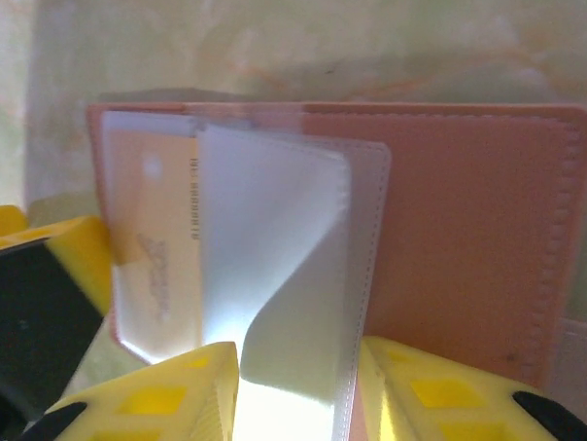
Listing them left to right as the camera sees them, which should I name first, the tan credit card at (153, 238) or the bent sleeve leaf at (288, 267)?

The tan credit card

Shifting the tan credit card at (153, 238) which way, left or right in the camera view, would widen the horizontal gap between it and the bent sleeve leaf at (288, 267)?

Left

